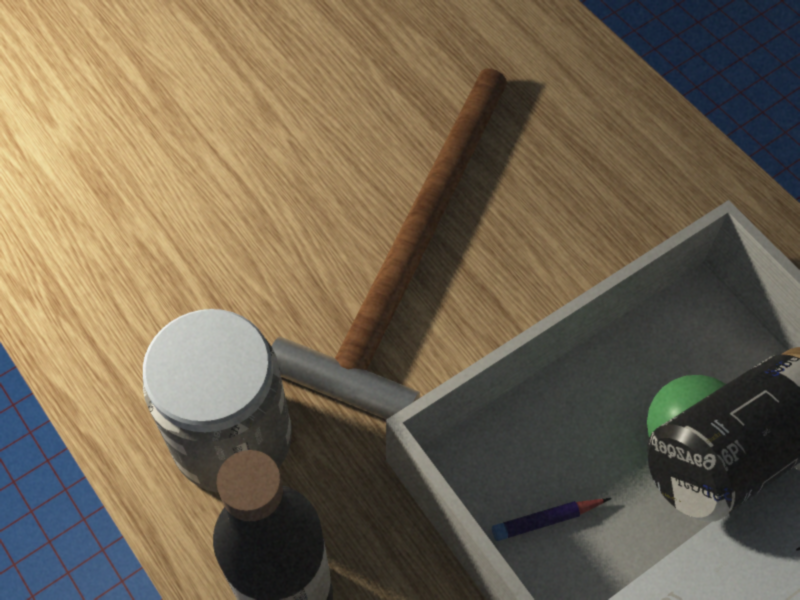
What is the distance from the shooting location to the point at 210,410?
65.1 centimetres

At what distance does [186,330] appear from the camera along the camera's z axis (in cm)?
67.7

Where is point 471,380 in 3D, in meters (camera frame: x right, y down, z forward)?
(0.047, 0.053, 0.720)

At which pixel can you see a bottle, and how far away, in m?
(268,534), 0.548 m

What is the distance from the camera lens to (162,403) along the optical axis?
0.653m

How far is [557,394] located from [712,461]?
180 millimetres

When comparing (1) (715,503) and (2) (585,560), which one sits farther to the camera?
(2) (585,560)

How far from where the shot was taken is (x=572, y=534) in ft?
2.426

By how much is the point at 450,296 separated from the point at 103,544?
0.874 meters

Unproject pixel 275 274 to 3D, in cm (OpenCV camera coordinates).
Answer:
(-9.6, -2.0, 83.8)

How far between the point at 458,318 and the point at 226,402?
0.751 feet

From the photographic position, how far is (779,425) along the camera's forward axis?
0.646 meters

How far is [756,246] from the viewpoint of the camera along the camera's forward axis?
2.534 ft

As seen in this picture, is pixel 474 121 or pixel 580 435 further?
pixel 474 121

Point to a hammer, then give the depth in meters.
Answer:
(394, 275), 0.810 meters

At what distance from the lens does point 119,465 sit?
30.05 inches

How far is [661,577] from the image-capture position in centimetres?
66.6

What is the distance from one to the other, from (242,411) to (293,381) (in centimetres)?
13.4

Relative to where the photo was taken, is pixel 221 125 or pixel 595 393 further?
pixel 221 125
